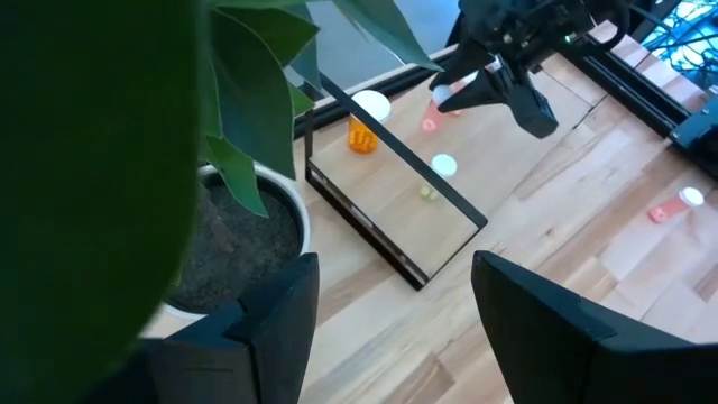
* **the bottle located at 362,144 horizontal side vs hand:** Left.
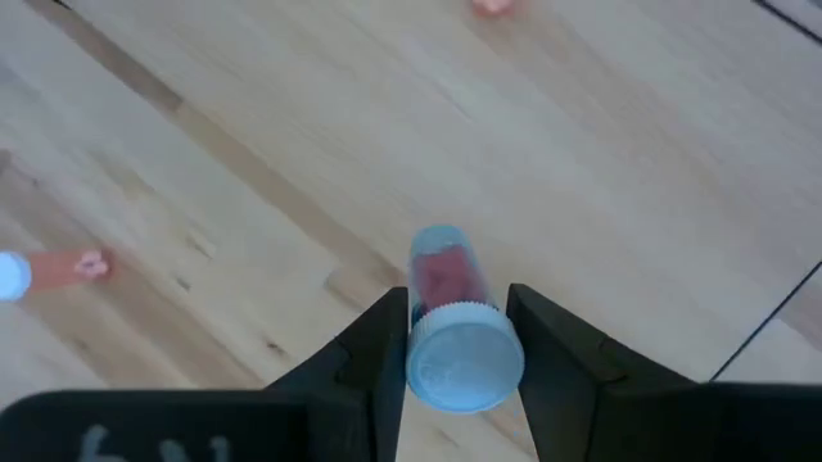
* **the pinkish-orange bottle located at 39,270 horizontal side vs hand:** Left.
